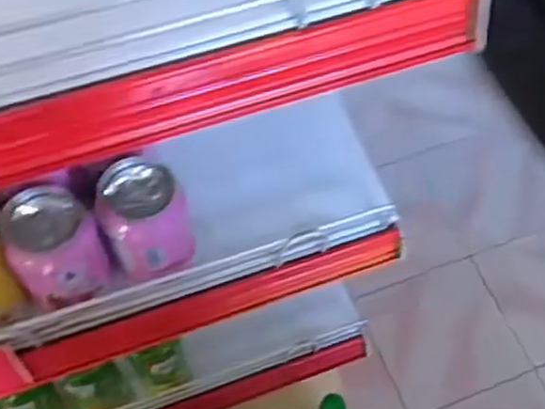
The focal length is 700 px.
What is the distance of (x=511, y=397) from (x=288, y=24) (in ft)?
3.988

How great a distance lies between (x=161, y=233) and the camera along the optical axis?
51.3cm

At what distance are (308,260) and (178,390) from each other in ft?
0.888

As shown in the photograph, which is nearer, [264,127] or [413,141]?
[264,127]

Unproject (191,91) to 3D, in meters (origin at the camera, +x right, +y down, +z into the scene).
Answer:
(-0.045, -0.060, 0.407)

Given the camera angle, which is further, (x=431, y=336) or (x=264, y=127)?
(x=431, y=336)

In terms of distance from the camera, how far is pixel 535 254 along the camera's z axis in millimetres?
1509

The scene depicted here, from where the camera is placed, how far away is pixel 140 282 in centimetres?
54.1

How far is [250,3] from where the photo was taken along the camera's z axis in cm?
36.1

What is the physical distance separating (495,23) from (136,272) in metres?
1.385

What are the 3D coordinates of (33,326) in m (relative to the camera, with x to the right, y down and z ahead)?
(-0.175, 0.091, 0.516)

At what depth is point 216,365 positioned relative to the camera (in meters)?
0.770

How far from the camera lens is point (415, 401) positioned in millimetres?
1389

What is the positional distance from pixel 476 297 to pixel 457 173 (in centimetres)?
34.2

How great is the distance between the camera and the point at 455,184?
166.4 centimetres

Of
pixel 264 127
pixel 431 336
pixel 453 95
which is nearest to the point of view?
pixel 264 127

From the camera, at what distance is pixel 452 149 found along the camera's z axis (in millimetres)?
1660

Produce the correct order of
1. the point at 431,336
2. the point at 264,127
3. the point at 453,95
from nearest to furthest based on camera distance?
the point at 264,127 → the point at 431,336 → the point at 453,95

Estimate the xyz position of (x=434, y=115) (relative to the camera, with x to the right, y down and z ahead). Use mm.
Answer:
(375, -200, 1662)

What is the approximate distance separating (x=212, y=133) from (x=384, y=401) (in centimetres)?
96.8

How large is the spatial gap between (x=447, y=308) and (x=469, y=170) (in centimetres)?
37.1

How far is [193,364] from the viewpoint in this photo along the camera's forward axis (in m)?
0.765
